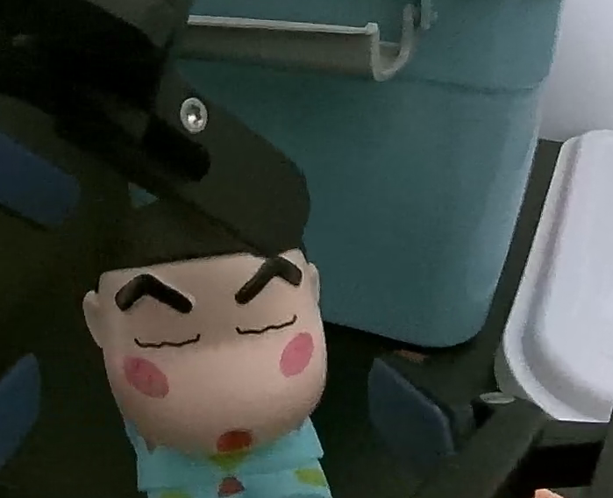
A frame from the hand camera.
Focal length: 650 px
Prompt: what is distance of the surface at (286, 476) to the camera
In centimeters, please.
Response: 16.1 centimeters.

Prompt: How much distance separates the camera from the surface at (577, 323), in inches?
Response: 9.1 inches.

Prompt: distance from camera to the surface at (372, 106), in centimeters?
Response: 20.0 centimeters.

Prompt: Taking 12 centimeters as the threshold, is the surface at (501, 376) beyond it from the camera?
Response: Yes.

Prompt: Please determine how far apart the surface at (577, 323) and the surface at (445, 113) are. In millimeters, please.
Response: 99 millimeters.

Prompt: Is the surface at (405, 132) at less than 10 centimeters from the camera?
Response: No.

